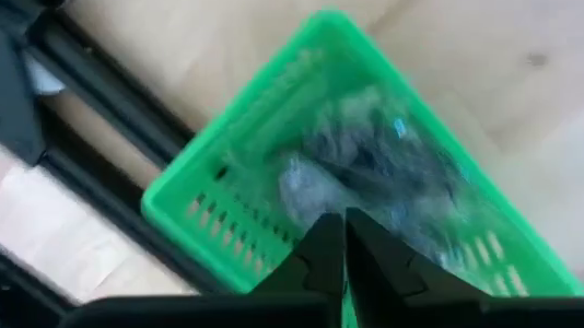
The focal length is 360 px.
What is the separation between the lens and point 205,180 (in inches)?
6.79

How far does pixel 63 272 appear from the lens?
271 mm

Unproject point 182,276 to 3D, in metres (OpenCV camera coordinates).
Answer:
(-0.067, 0.069, 0.221)

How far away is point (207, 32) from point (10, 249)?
23.2 centimetres

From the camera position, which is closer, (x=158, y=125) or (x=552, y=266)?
(x=552, y=266)

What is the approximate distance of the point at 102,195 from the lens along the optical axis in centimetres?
20.7

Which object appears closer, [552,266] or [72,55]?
[552,266]

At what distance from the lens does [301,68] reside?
0.132 m

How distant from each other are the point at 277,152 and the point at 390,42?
7.4cm

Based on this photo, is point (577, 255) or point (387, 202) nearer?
point (387, 202)

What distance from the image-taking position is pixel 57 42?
16.9cm

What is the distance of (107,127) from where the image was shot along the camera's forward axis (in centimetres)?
20.6

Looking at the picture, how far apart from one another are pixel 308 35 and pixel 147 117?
0.104m

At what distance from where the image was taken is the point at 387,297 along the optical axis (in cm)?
6.6

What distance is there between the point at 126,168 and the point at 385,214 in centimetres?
15.7

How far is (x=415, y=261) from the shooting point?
2.75 inches

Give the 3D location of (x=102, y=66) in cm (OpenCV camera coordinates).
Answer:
(-9.4, -4.8, 17.7)

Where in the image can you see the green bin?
(315, 144)
